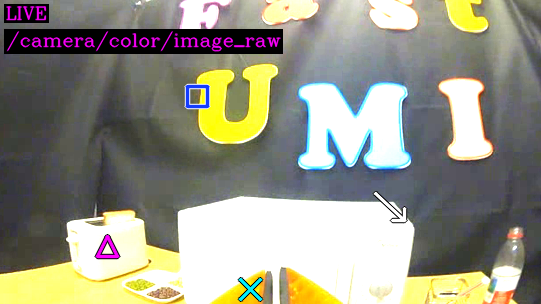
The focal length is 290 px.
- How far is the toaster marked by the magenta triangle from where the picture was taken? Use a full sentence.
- The range from the camera to the toaster marked by the magenta triangle is 606 mm.
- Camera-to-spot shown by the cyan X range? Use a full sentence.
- The estimated depth of the spot shown by the cyan X from the camera is 120 mm.
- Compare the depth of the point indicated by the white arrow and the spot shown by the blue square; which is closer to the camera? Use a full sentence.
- Depth-wise, of the point indicated by the white arrow and the spot shown by the blue square, the nearer is the point indicated by the white arrow.
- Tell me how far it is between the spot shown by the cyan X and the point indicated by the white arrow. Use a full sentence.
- The direct distance between the spot shown by the cyan X and the point indicated by the white arrow works out to 388 mm.
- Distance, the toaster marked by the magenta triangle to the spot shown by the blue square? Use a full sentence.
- The distance separating the toaster marked by the magenta triangle and the spot shown by the blue square is roughly 695 mm.
